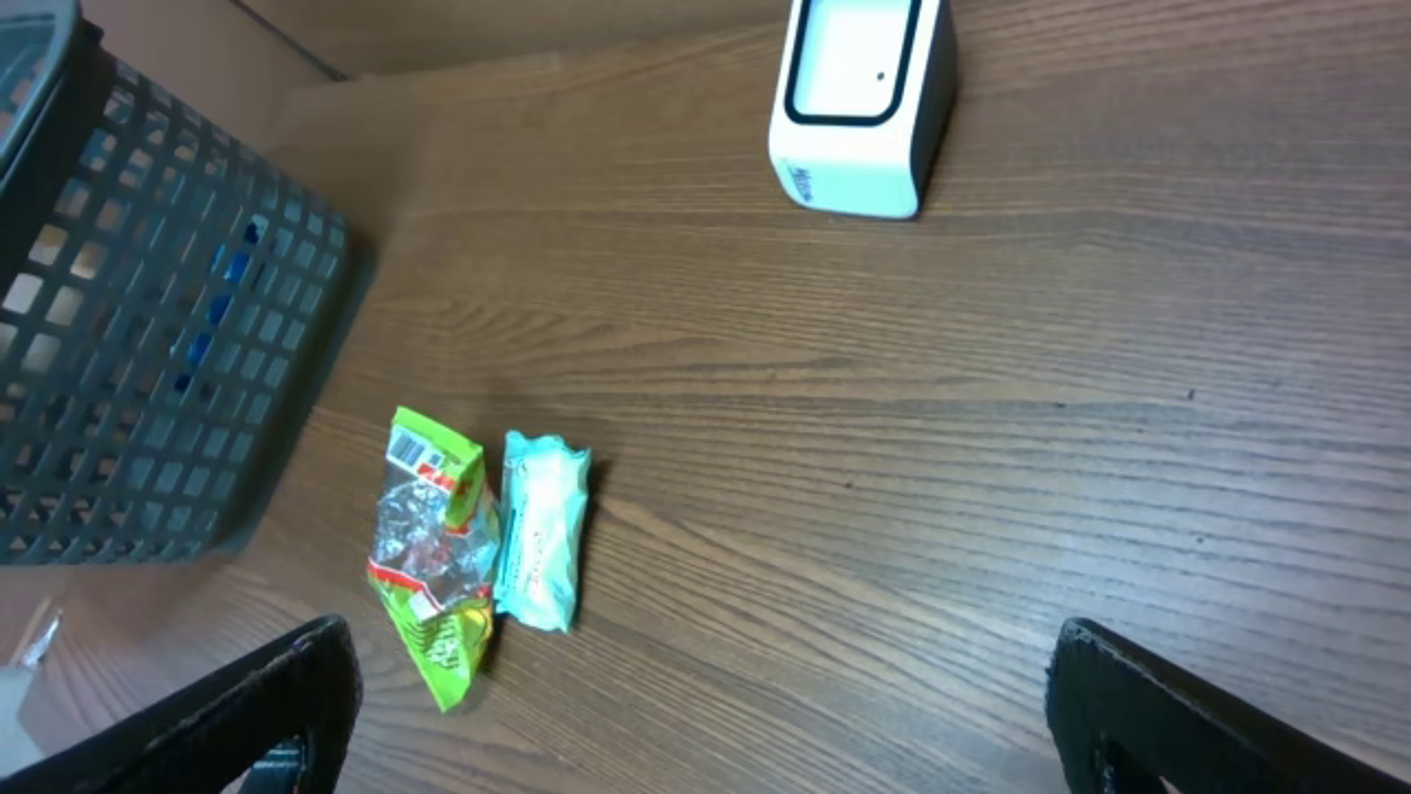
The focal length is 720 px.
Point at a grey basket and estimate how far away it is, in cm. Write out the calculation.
Position in the image: (179, 294)
Endpoints: (176, 100), (176, 559)
Span in pixels = 559 - 100 = 459 px
True span ≈ 37.6 cm
Distance = focal length × true span / span in pixels = 720 × 37.6 / 459 = 59.0 cm
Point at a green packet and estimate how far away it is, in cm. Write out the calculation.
Position in the image: (433, 559)
Endpoints: (423, 678), (444, 425)
Span in pixels = √((444 - 423)² + (678 - 425)²) = 254 px
True span ≈ 17.1 cm
Distance = focal length × true span / span in pixels = 720 × 17.1 / 254 = 48.5 cm
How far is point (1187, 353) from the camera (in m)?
0.341
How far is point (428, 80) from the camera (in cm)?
76.1
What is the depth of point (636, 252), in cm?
53.7
